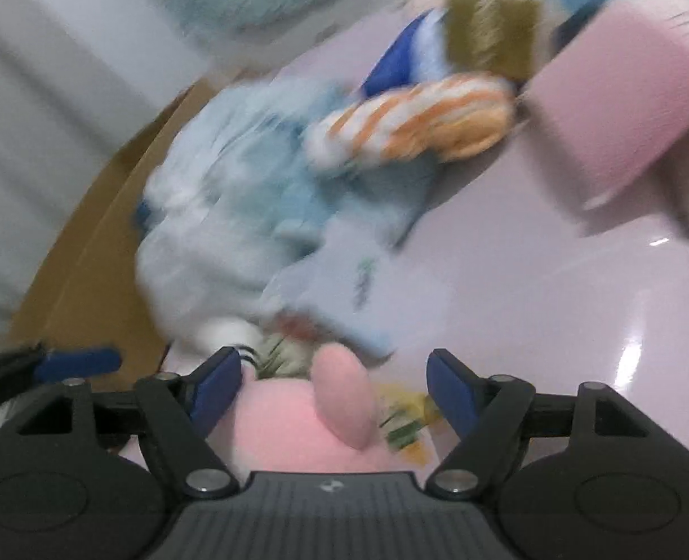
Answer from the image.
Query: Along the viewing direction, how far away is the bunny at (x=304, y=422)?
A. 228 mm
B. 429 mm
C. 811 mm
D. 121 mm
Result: D. 121 mm
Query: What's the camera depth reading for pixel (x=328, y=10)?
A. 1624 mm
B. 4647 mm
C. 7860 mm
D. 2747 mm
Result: A. 1624 mm
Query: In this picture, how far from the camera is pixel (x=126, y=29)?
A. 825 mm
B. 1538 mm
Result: B. 1538 mm
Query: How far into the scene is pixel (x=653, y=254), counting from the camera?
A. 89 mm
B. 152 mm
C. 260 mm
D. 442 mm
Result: B. 152 mm
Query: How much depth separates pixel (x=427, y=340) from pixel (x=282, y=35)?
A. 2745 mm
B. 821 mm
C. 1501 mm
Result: C. 1501 mm
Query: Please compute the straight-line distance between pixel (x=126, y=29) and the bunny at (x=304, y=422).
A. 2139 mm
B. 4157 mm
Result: A. 2139 mm
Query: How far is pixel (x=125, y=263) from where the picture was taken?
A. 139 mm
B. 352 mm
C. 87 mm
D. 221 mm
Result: B. 352 mm
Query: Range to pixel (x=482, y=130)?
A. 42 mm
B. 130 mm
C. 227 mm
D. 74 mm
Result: C. 227 mm
